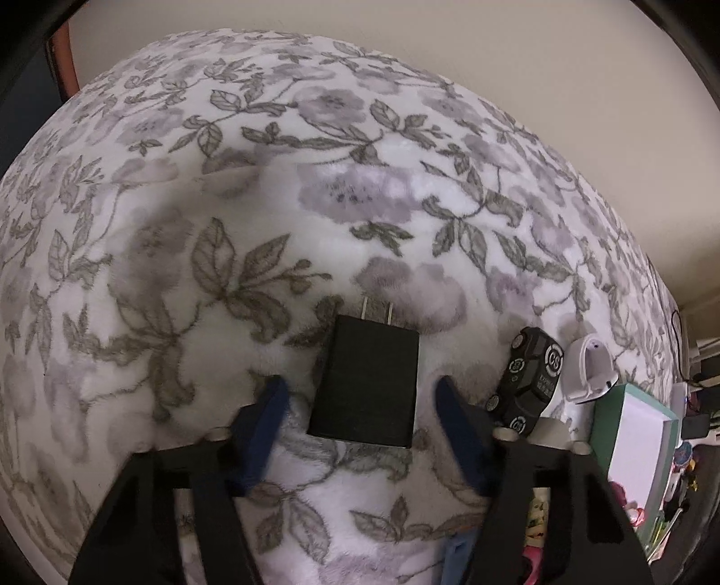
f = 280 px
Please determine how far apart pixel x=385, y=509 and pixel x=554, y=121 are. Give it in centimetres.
About 46.5 centimeters, straight-line.
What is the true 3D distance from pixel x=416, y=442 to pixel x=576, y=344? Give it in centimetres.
It comes to 14.1 centimeters.
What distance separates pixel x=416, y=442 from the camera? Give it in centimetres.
Approximately 12.7 centimeters.
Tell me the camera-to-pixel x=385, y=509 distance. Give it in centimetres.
Pixel x=385, y=509 sits about 11.3 centimeters away.
